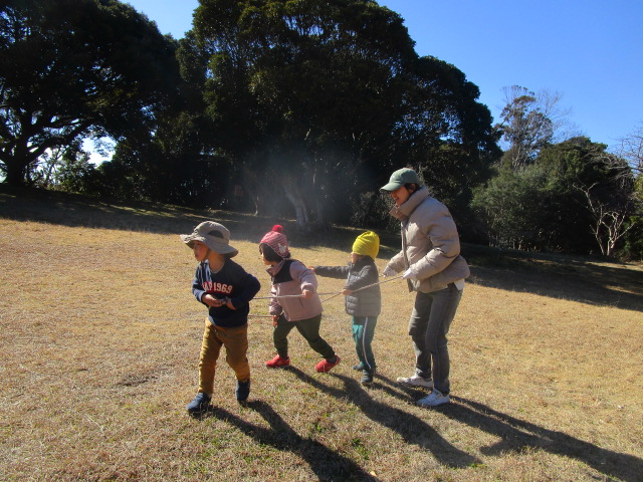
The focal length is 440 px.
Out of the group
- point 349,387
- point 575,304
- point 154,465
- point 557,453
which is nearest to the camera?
point 154,465

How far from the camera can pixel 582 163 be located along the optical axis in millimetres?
25484

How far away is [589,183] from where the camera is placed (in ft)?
85.8

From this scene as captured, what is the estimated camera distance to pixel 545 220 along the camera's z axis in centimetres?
2373

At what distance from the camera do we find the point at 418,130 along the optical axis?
17.8 metres

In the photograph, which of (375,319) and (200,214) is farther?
(200,214)

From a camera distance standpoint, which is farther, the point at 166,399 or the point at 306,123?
the point at 306,123

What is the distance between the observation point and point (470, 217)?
866 inches

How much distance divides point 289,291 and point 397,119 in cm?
1383

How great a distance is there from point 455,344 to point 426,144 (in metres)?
13.0

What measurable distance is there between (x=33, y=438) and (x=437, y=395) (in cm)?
302

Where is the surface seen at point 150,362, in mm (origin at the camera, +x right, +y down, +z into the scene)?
(-1632, 1154, 4211)

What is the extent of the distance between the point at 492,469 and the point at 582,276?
16.4 metres

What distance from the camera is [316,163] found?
61.2 ft

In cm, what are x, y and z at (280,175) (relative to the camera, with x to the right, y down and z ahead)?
(-166, -269, 1806)

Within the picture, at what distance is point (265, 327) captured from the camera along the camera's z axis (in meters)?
5.67

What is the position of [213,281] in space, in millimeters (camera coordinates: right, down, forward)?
(-829, 312, 3393)

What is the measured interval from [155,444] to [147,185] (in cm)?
2619

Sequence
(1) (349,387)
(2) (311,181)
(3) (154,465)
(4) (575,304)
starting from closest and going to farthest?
(3) (154,465)
(1) (349,387)
(4) (575,304)
(2) (311,181)

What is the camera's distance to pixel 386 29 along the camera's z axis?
592 inches

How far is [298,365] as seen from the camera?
14.7 feet

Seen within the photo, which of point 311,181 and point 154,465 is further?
point 311,181

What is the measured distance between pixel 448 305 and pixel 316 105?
39.5ft
